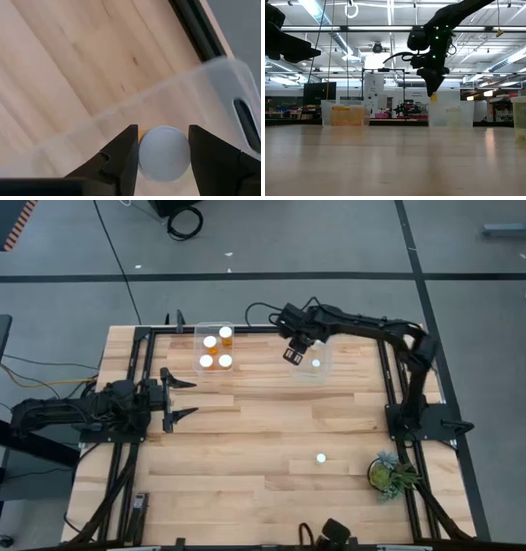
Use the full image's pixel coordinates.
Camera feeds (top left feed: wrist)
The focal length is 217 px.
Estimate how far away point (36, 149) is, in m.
0.20
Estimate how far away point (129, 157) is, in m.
0.08
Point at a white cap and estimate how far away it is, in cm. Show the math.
Pixel: (164, 151)
Endpoints: (164, 125), (164, 181)
Size in the image = 181 - 125 = 56 px
Real size ≈ 2.8 cm
Depth = focal length · real size / size in the image = 217 · 2.8 / 56 = 10.8 cm
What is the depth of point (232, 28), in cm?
121.6
